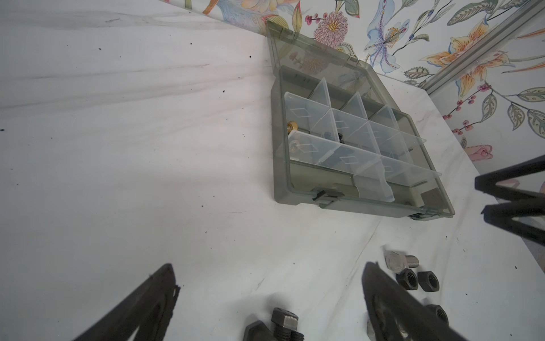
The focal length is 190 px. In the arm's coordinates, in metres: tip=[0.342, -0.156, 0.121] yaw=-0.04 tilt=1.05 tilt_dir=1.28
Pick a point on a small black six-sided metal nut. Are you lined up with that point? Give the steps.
Small black six-sided metal nut: at (428, 281)
Where the gripper would land if lowered straight down: (226, 280)
Offset right in the picture: about 0.270 m
Offset up in the picture: about -0.001 m
Picture right, in the arm's axes = (cos(yaw), sin(yaw)) = (cos(-0.04), sin(-0.04)) = (0.999, -0.040)
Picture up, in the arm's axes = (-sin(yaw), cos(yaw)) = (0.040, 0.999)
Move = offset right * picture right + offset up * picture up = 0.270 * (0.999, -0.040) + (-0.001) * (0.040, 0.999) = (0.270, -0.012) m
New position = tip + move = (0.342, -0.156) + (0.270, -0.012) = (0.612, -0.168) m
Length of the move = sqrt(0.270^2 + (-0.012)^2) = 0.270 m
Lined up (within 0.02 m)? 0.270 >= 0.02, so no
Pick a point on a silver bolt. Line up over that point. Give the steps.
Silver bolt: at (398, 262)
Where the gripper would land if lowered straight down: (226, 280)
Offset right in the picture: about 0.219 m
Offset up in the picture: about 0.020 m
Picture right, in the arm's axes = (cos(yaw), sin(yaw)) = (cos(-0.04), sin(-0.04)) = (0.999, -0.040)
Picture up, in the arm's axes = (-sin(yaw), cos(yaw)) = (0.040, 0.999)
Move = offset right * picture right + offset up * picture up = 0.219 * (0.999, -0.040) + 0.020 * (0.040, 0.999) = (0.220, 0.011) m
New position = tip + move = (0.342, -0.156) + (0.220, 0.011) = (0.562, -0.145) m
Length of the move = sqrt(0.220^2 + 0.011^2) = 0.220 m
Lined up before the move (within 0.02 m)? 0.220 >= 0.02, so no
